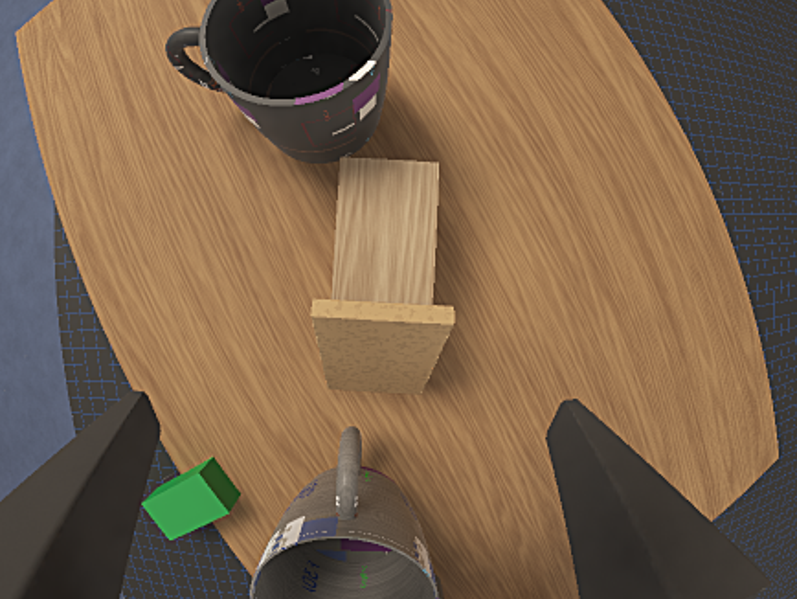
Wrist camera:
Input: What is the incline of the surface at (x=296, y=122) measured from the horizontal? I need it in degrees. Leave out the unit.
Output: 90
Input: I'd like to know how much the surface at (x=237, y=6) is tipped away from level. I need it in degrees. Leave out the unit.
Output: 90
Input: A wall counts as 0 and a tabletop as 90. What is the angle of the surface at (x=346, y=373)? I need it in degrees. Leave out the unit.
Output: 31
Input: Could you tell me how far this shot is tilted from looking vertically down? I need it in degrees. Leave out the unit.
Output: 4
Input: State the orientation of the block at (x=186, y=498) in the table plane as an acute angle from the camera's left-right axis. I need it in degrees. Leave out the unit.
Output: 33
